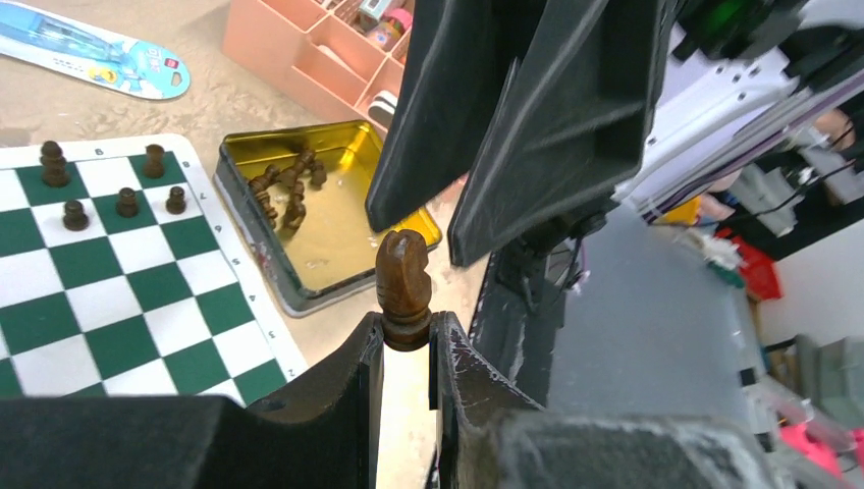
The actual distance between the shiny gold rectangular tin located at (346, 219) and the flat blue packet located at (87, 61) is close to 28.1 cm.
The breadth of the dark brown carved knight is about 1.6 cm.
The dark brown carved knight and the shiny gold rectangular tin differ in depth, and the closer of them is the dark brown carved knight.
